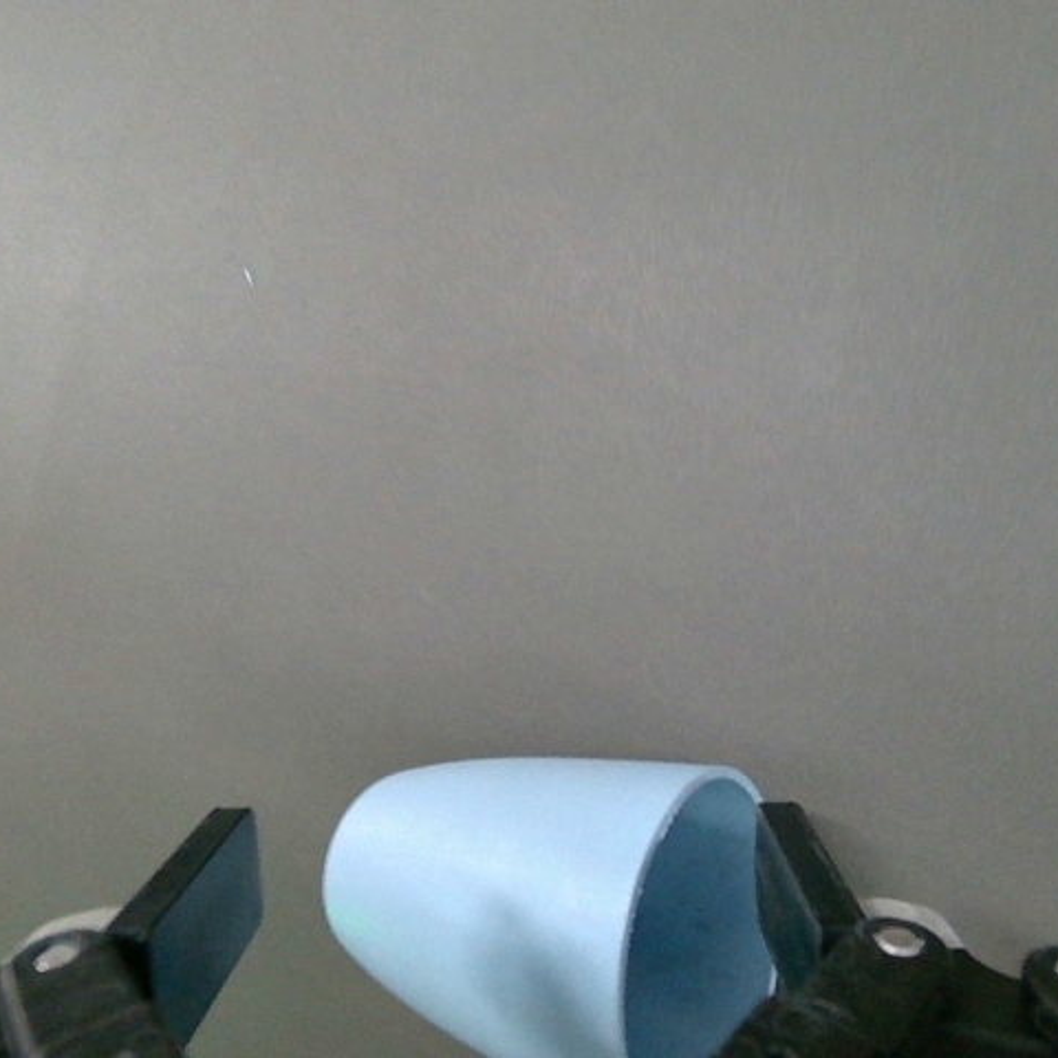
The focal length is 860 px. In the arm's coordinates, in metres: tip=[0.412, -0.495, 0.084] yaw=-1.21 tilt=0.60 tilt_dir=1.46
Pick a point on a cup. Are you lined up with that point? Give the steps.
Cup: at (516, 893)
Where the gripper would land if lowered straight down: (559, 846)
Gap right in the image ≈ -0.008 m
Gap up in the image ≈ -0.010 m
Image right, in the arm's axes = (cos(yaw), sin(yaw)) = (cos(-1.21), sin(-1.21)) = (0.353, -0.936)
Image up, in the arm's axes = (-sin(yaw), cos(yaw)) = (0.936, 0.353)
Move = gap right × image right + gap up × image up = -0.008 × (0.353, -0.936) + (-0.010) × (0.936, 0.353) = (-0.012, 0.004) m
Target = tip + move = (0.412, -0.495) + (-0.012, 0.004) = (0.400, -0.491) m
Distance to move = √((-0.012)² + 0.004²) = 0.013 m
Lined up (within 0.02 m)? 0.013 < 0.02, so yes
